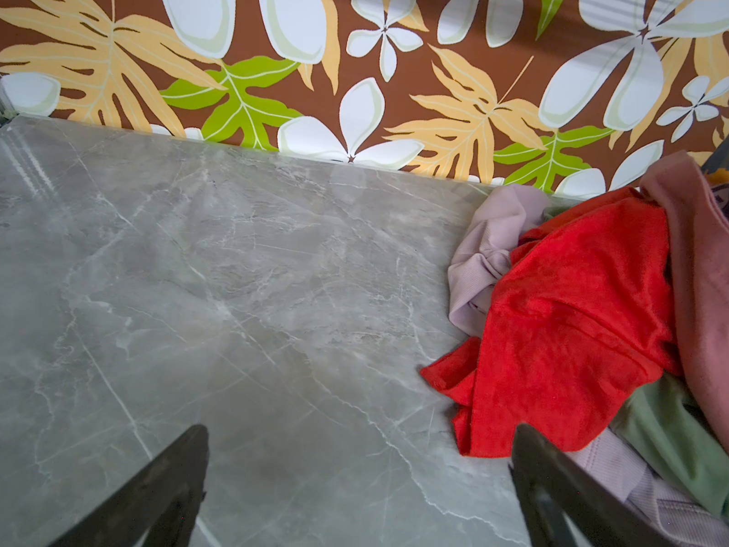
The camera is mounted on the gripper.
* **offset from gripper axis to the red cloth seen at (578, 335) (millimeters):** right: 173, then down: 62
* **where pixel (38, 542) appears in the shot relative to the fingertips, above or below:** below
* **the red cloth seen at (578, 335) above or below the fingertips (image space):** above
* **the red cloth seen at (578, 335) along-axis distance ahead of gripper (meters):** 0.13
